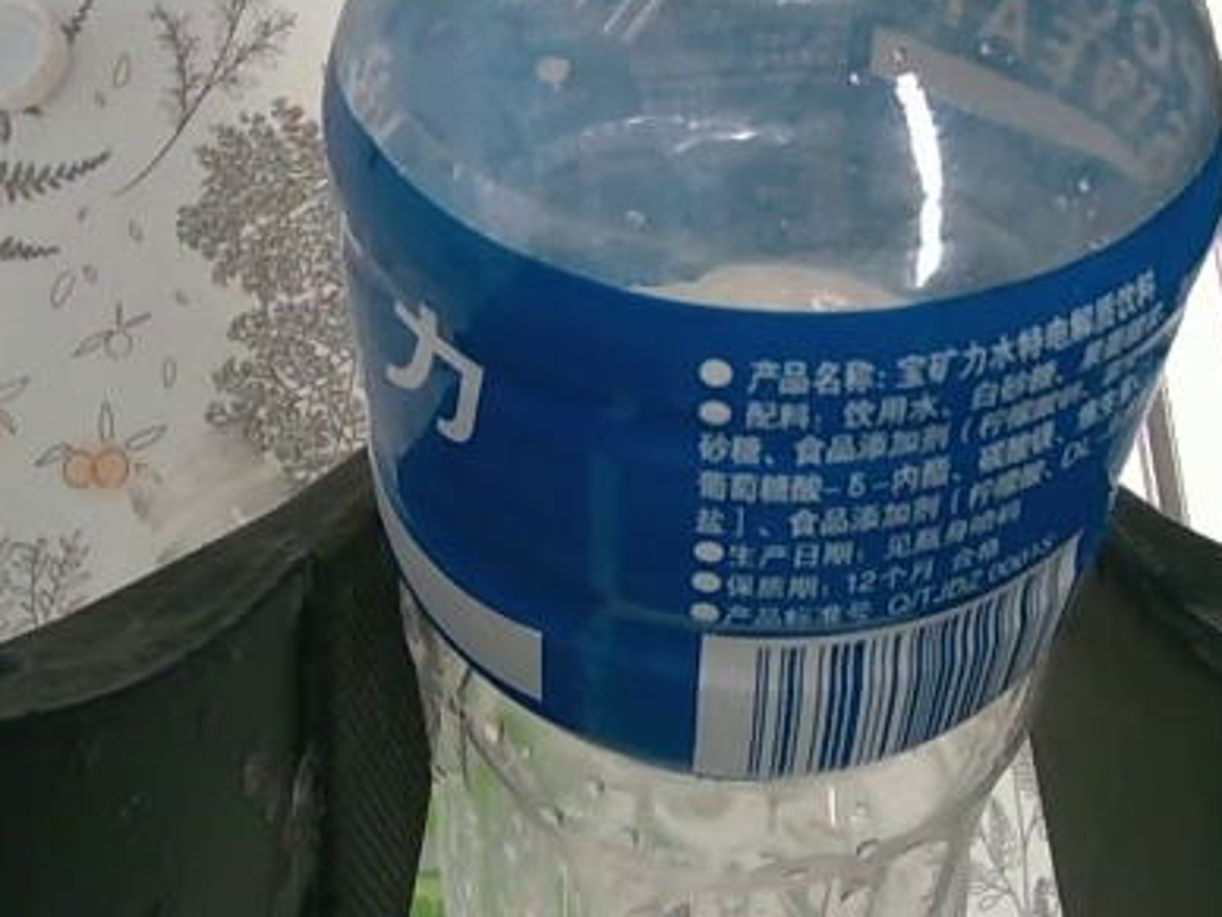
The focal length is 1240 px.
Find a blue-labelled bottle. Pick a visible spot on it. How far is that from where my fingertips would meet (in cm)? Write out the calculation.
Where the fingertips would meet: pixel (729, 445), depth ≈ 14.9 cm
Blue-labelled bottle: pixel (776, 115), depth ≈ 6.9 cm
Ahead = object depth - fingertip depth = 6.9 - 14.9 = -8.0 cm
Right of the fingertips ≈ 0.2 cm
Down from the fingertips ≈ -2.8 cm
Straight-line distance = sqrt(ahead^2 + right^2 + down^2) = sqrt((-8.0)^2 + 0.2^2 + (-2.8)^2) = 8.5 cm
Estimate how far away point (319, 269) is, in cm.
32.1
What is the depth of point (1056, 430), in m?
0.074
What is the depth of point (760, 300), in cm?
6.5
